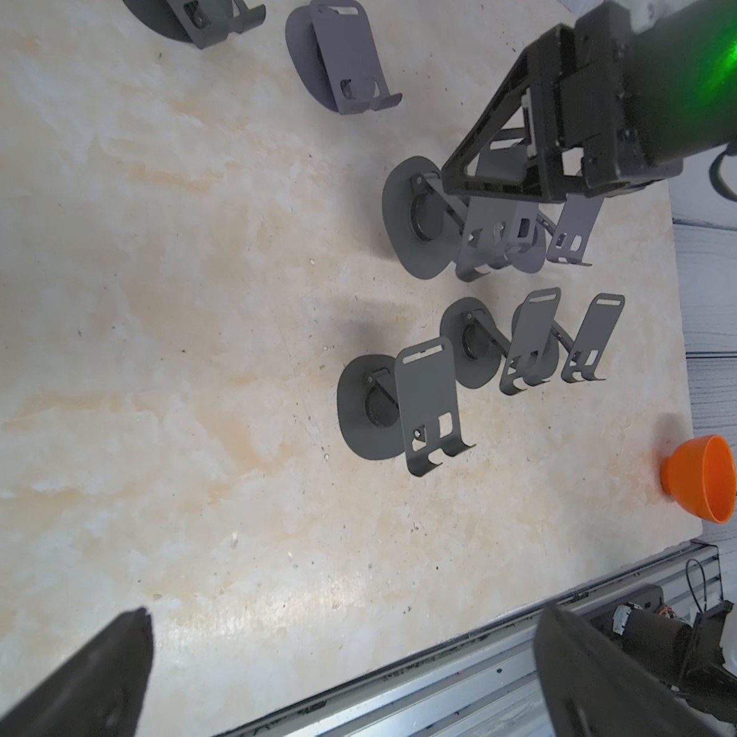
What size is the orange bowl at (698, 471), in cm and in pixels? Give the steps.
True span ~ 10.6 cm
Edges: (661, 479), (736, 479)
Span in the image = 736 - 661 = 75 px
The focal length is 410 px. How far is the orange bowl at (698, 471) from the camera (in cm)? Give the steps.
Distance from the camera = focal length * true span / span in the image = 410 * 10.6 / 75 = 57.9 cm
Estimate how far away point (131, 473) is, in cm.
24.6
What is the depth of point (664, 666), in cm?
42.1
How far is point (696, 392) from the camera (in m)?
0.666
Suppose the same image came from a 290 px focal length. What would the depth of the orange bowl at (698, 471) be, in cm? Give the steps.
Distance from the camera = focal length * true span / span in the image = 290 * 10.6 / 75 = 41.0 cm
